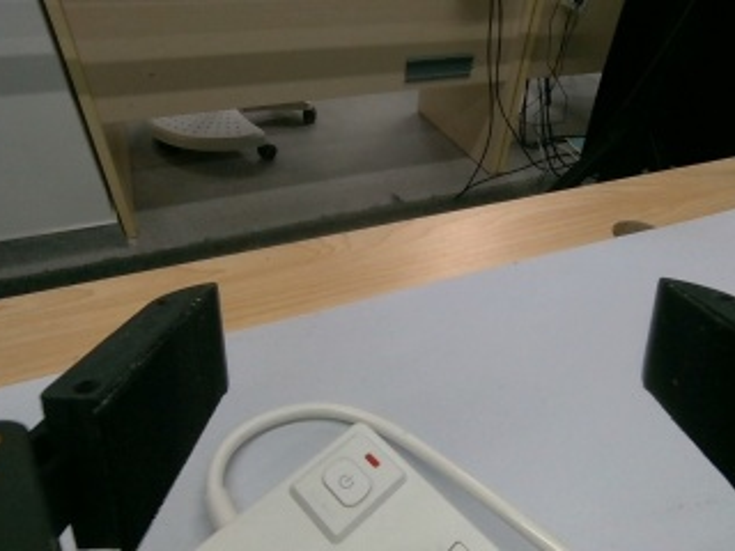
Operator: Quick one: the white power strip at [354, 492] or the surface at [602, 104], which is farther out from the camera?
Robot: The surface at [602, 104]
Operator: Estimate how far the surface at [520, 30] lies from the white power strip at [354, 492] in the physical scene.
Robot: 149 cm
Operator: What is the depth separation between the surface at [602, 391] and the surface at [212, 51], the farther of the two?
Robot: 89 cm
Operator: how far away is the surface at [331, 214] from the camera in this shot
Robot: 149 cm
Operator: the depth at the surface at [347, 471]?
Robot: 20 cm
Operator: What's the z-distance of the surface at [520, 30] from the camera?
Robot: 139 cm
Operator: Need depth of the surface at [444, 26] from the camera.
Robot: 131 cm
